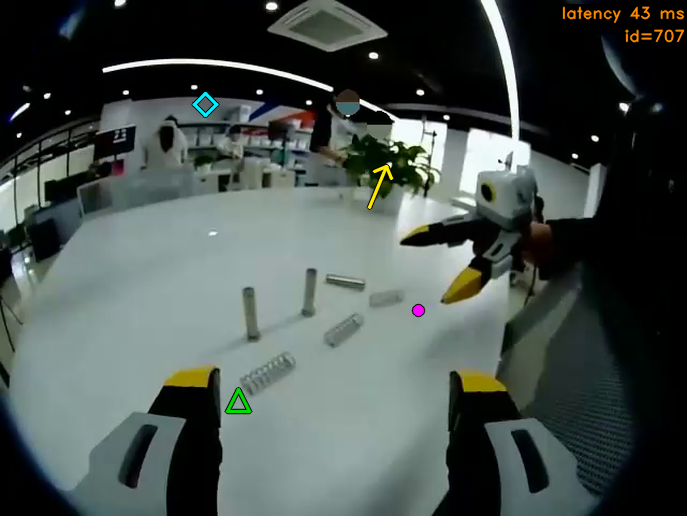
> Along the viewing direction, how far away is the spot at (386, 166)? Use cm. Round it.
78 cm
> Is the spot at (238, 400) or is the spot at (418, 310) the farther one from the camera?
The spot at (418, 310)
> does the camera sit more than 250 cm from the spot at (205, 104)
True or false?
True
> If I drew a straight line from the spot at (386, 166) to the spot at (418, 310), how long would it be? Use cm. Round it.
65 cm
